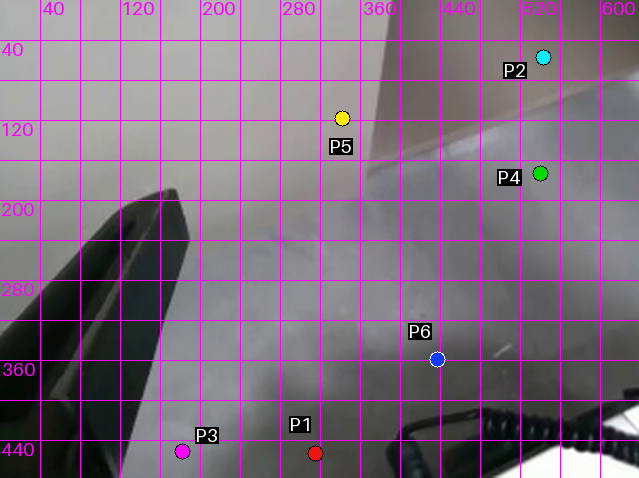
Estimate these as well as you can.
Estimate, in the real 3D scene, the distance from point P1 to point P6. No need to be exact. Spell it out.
Six inches.
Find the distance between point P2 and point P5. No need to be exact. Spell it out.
Eleven inches.
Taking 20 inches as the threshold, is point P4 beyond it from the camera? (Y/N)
Y.
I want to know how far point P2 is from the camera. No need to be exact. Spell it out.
Twenty-six inches.
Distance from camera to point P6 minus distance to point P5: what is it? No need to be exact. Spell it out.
Ten inches.
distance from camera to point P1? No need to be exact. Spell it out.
Twenty-eight inches.
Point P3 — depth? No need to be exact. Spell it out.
Twenty-eight inches.
